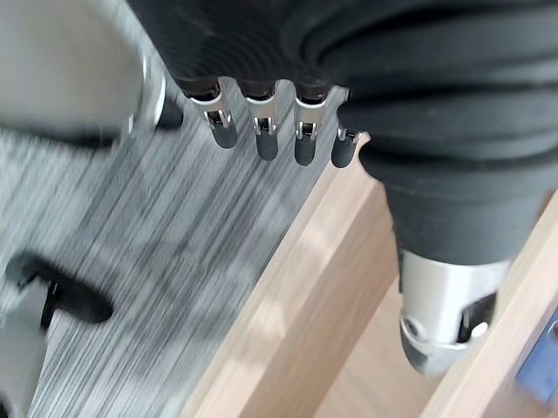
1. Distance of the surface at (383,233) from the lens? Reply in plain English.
Looking through the camera, the surface at (383,233) is about 0.661 m away.
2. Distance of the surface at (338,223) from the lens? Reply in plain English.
Looking through the camera, the surface at (338,223) is about 0.615 m away.
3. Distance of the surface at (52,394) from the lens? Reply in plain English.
Looking through the camera, the surface at (52,394) is about 0.540 m away.
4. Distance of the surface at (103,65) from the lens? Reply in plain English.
Looking through the camera, the surface at (103,65) is about 0.165 m away.
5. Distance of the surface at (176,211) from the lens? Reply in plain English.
Looking through the camera, the surface at (176,211) is about 0.549 m away.
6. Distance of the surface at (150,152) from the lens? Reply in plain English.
Looking through the camera, the surface at (150,152) is about 0.513 m away.
